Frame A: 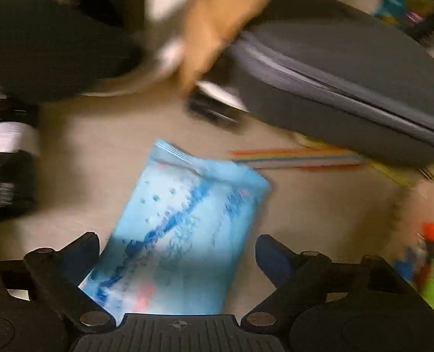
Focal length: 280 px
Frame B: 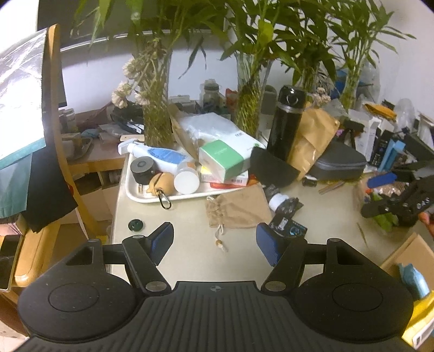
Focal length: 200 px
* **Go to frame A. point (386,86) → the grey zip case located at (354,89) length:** 24 mm
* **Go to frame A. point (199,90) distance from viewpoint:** 195 mm
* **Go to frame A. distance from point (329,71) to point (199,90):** 93 mm
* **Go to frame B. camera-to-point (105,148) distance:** 731 mm
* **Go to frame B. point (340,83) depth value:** 907 mm
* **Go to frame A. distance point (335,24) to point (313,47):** 42 mm
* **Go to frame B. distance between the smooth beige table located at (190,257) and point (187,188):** 148 mm
